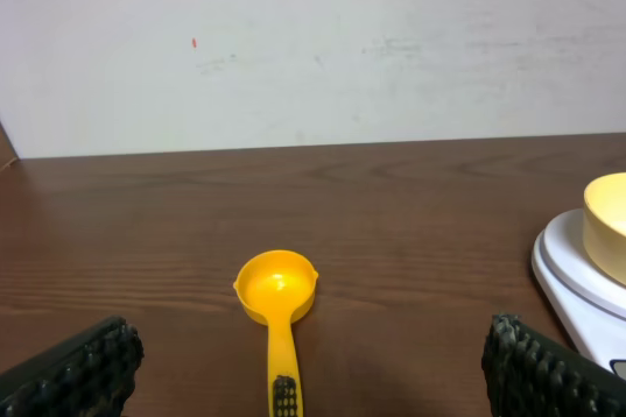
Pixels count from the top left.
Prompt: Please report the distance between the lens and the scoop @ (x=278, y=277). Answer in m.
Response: 0.332 m

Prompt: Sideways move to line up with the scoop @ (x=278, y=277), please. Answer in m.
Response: 0.033 m left

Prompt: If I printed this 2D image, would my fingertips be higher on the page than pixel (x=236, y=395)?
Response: yes

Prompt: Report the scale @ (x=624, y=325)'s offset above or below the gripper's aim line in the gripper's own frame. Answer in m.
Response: 0.109 m down

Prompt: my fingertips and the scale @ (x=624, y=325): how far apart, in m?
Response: 0.264 m

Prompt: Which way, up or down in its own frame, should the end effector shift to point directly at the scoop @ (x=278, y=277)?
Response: down

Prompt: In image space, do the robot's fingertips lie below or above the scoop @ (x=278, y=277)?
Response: below

